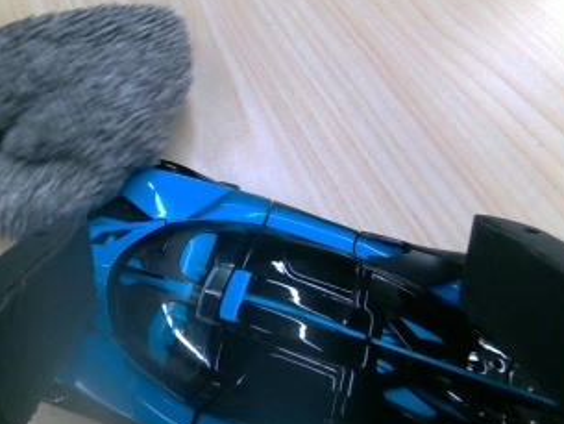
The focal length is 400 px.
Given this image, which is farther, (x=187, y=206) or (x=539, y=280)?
(x=187, y=206)

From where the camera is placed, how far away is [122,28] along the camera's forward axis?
0.122 meters

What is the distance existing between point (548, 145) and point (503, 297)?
10.8 centimetres

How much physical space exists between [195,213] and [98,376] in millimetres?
45

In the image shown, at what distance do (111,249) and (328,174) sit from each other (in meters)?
0.078

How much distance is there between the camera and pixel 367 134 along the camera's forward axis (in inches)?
6.10

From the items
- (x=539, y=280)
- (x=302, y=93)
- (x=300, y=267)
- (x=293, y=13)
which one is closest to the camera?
(x=539, y=280)

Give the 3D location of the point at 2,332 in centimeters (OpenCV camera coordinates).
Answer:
(-3.9, 1.7, 5.3)

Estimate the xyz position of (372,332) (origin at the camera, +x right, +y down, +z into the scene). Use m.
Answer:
(0.019, 0.025, 0.087)

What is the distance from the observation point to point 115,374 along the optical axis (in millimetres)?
87

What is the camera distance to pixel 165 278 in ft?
0.313

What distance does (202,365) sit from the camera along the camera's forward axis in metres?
0.084

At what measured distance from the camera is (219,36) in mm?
172

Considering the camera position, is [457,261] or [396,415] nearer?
[396,415]

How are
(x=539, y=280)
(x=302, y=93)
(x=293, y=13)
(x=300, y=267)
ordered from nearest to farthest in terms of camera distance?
(x=539, y=280), (x=300, y=267), (x=302, y=93), (x=293, y=13)

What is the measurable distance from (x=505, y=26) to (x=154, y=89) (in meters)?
0.164

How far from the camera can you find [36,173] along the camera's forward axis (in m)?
0.105

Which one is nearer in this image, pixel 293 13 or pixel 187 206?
pixel 187 206

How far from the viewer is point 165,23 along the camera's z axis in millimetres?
129

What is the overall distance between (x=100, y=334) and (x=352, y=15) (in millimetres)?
169

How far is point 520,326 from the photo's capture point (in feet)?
0.251

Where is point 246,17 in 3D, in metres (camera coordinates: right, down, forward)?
(-0.016, -0.087, 0.179)

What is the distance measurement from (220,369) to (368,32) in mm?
158
